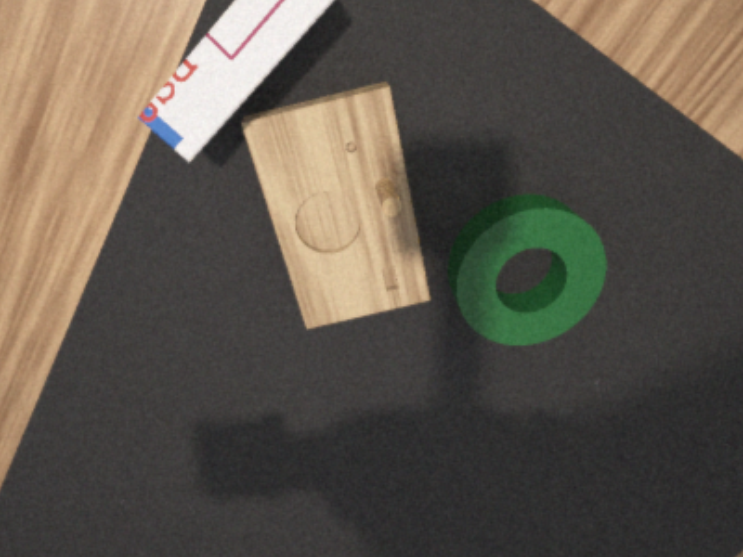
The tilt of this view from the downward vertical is 26°.
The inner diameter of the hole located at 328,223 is 2.7 cm.
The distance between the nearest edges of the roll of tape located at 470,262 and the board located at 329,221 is 1.1 cm.
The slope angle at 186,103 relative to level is 0°.
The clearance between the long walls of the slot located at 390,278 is 0.6 cm.
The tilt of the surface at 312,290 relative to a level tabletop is 0°.
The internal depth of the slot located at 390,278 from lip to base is 0.4 cm.
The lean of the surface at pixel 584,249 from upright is 90°.
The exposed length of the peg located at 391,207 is 2.5 cm.
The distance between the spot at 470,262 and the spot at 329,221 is 6.3 cm.
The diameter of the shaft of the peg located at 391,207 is 0.7 cm.
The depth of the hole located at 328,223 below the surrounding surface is 0.4 cm.
